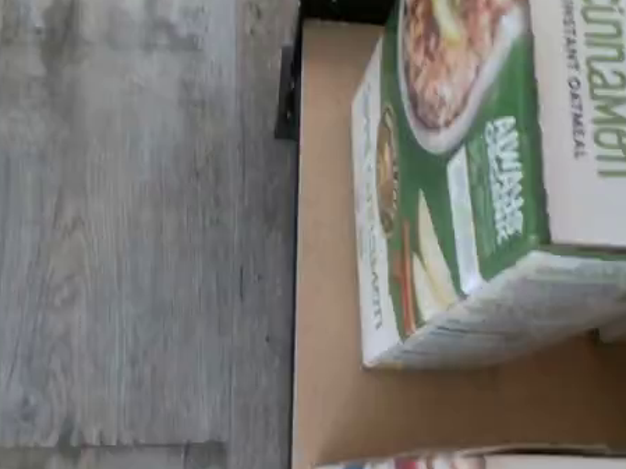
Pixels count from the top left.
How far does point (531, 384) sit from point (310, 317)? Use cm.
roughly 10.5 cm
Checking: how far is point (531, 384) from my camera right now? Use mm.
roughly 374 mm
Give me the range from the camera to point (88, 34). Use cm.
roughly 49.6 cm
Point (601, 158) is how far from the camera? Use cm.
roughly 18.7 cm
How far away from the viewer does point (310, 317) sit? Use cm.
roughly 37.7 cm
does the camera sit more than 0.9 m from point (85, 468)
no
